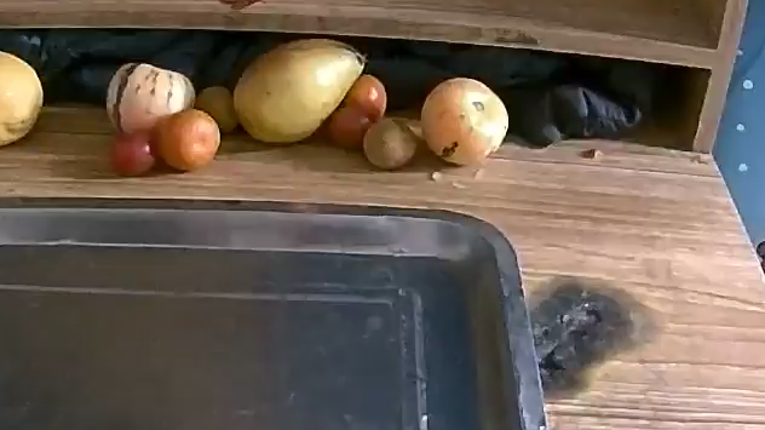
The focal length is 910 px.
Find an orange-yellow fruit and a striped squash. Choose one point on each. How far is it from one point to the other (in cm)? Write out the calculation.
Orange-yellow fruit: at (465, 120), depth ≈ 43.5 cm
Striped squash: at (142, 98), depth ≈ 45.6 cm
Offset across the image ≈ 16.4 cm
Depth offset = 45.6 − 43.5 = 2.1 cm
Total distance = √(offset across the image² + depth offset²) = √(16.4² + 2.1²) = 16.5 cm
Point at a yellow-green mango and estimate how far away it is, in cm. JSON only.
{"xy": [293, 90], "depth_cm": 44.8}
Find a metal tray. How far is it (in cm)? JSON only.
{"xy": [469, 350], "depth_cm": 34.5}
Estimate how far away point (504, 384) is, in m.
0.320
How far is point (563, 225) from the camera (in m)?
0.412
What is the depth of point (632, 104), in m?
0.463
